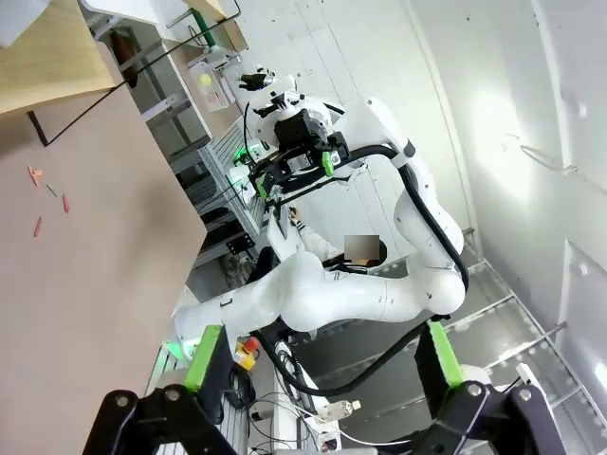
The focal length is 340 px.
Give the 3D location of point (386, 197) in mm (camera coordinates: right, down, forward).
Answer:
(921, -392, 3762)

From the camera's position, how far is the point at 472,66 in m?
2.32

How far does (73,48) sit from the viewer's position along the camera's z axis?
0.31m

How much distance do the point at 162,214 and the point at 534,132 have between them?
235.4 centimetres

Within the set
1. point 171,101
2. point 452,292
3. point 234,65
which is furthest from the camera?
point 234,65

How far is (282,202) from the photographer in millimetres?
2334

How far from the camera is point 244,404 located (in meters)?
0.94

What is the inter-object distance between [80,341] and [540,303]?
3.49 meters

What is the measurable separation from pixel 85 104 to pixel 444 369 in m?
0.72

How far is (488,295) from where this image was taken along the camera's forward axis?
3125mm

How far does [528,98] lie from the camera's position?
1828mm

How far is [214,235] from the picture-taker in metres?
2.38

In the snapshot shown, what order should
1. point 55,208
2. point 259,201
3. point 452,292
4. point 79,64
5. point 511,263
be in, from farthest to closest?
1. point 511,263
2. point 259,201
3. point 452,292
4. point 55,208
5. point 79,64

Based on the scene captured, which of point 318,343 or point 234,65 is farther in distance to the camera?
point 318,343

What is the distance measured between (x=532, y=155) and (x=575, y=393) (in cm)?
170.2

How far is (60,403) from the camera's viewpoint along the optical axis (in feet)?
0.96

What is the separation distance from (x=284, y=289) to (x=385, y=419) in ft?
6.97

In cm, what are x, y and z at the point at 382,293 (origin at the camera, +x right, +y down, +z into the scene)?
(18.0, 13.9, 76.5)

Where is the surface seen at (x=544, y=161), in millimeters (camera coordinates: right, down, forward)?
(1644, -486, 1913)

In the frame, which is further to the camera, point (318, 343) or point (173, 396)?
point (318, 343)

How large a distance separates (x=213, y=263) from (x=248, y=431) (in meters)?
2.29

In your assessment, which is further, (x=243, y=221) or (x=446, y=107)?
(x=446, y=107)

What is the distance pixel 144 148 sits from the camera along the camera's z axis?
0.75 metres
